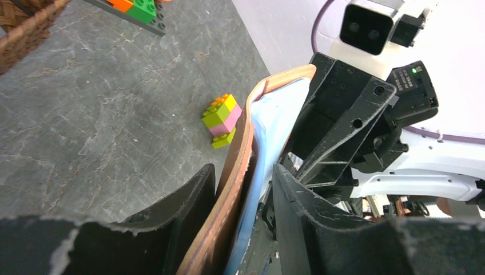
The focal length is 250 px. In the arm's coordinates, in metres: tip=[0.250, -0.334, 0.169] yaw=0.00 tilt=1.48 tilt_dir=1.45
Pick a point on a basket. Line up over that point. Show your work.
Basket: at (26, 28)
Where the gripper would land: (110, 210)
Offset right in the picture ≈ -0.115 m
Offset up in the picture ≈ 0.073 m
Picture right, in the arm's axes = (cos(yaw), sin(yaw)) = (cos(0.00), sin(0.00)) = (1.000, 0.000)
Picture up, in the arm's axes = (-sin(yaw), cos(yaw)) = (0.000, 1.000)
Move = offset right * picture right + offset up * picture up = -0.115 * (1.000, 0.000) + 0.073 * (0.000, 1.000) = (-0.115, 0.073) m
Goal = tip + move = (0.250, -0.334) + (-0.115, 0.073) = (0.135, -0.261) m
Length of the move = sqrt((-0.115)^2 + 0.073^2) = 0.136 m
Lined up to begin with (within 0.02 m)? 0.136 >= 0.02, so no
